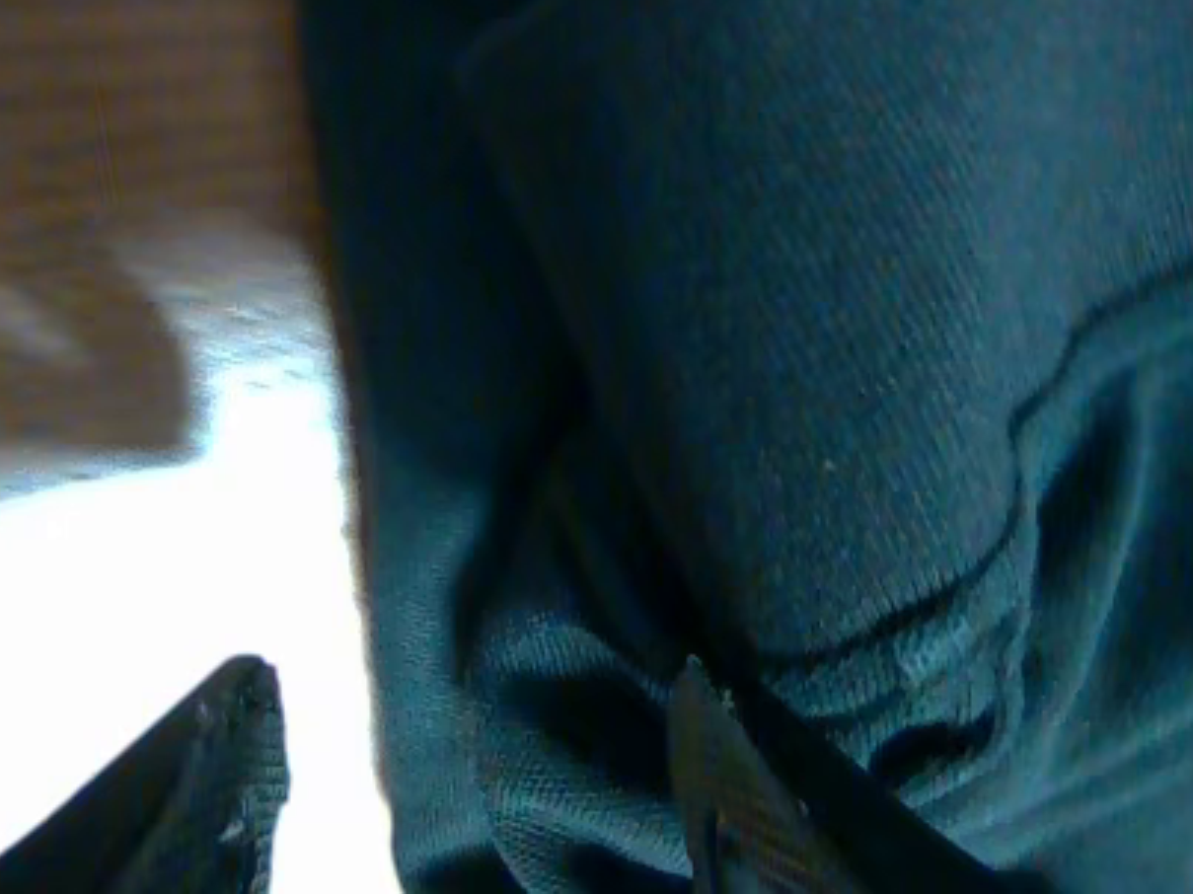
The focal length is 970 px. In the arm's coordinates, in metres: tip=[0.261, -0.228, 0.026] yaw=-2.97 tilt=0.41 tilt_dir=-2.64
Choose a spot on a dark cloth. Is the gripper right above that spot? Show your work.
Dark cloth: pixel (871, 143)
Going straight down, the gripper lands at: (373, 540)
Offset right in the picture ≈ 0.055 m
Offset up in the picture ≈ 0.051 m
Picture right, in the arm's axes = (cos(yaw), sin(yaw)) = (cos(-2.97), sin(-2.97)) = (-0.985, -0.171)
Picture up, in the arm's axes = (-sin(yaw), cos(yaw)) = (0.171, -0.985)
Move = offset right * picture right + offset up * picture up = 0.055 * (-0.985, -0.171) + 0.051 * (0.171, -0.985) = (-0.045, -0.060) m
Target = tip + move = (0.261, -0.228) + (-0.045, -0.060) = (0.216, -0.288) m
Length of the move = sqrt((-0.045)^2 + (-0.060)^2) = 0.075 m
Lined up (within 0.02 m)? 0.075 >= 0.02, so no
